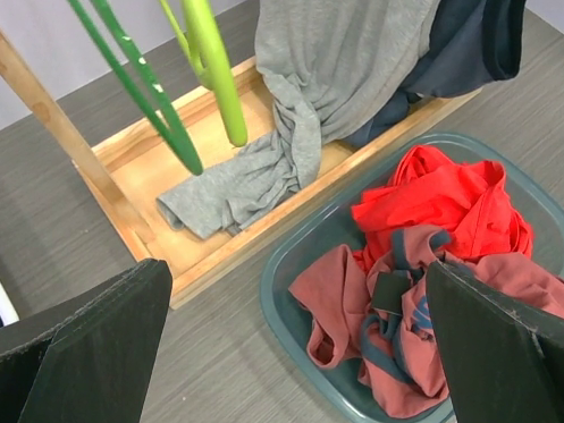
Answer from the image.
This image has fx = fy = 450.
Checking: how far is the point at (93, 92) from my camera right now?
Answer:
Approximately 70.9 cm.
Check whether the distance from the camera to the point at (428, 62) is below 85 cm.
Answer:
Yes.
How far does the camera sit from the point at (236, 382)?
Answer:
Approximately 51.8 cm.
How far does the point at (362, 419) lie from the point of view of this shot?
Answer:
Approximately 42.7 cm.
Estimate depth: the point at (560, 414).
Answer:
Approximately 7.0 cm.
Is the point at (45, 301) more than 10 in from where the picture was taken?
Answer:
Yes.
